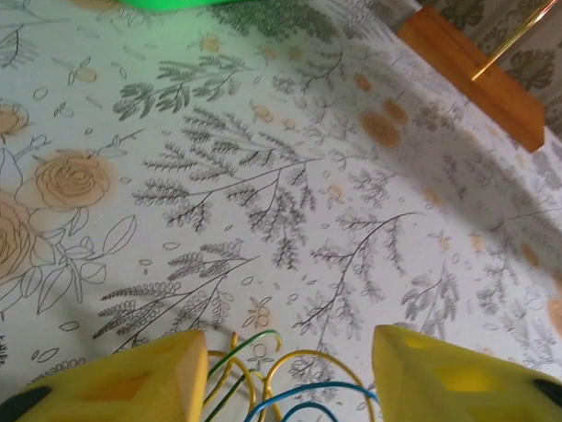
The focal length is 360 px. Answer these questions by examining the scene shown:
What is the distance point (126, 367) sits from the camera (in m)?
0.07

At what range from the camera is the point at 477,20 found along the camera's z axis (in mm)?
550

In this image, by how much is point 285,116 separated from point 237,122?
0.127ft

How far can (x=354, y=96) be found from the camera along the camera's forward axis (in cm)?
29.5

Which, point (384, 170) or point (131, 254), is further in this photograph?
point (384, 170)

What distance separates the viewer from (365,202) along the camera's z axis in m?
0.23

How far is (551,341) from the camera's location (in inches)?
9.56

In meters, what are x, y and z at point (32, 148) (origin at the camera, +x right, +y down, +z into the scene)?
(-0.103, -0.026, 0.148)

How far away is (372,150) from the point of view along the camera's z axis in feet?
0.87

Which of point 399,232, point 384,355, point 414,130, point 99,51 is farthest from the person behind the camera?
point 414,130

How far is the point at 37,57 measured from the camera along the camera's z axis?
172mm

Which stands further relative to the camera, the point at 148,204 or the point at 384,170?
the point at 384,170

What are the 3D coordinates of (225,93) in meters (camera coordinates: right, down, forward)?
(-0.034, -0.073, 0.222)

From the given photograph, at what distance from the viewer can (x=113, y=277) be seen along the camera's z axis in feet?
0.45

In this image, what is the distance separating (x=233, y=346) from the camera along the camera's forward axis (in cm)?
14.3

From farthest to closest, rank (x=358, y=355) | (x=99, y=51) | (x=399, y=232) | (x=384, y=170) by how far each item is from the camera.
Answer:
(x=384, y=170) → (x=399, y=232) → (x=99, y=51) → (x=358, y=355)

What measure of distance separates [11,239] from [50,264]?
1.6 centimetres

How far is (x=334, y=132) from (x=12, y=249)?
0.647 feet

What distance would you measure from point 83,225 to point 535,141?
1.516ft

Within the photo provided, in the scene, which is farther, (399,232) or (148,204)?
(399,232)

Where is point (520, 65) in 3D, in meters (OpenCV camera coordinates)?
(0.366, -0.222, 0.542)

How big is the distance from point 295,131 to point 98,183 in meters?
0.13

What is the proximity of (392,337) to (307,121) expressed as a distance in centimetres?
18.7
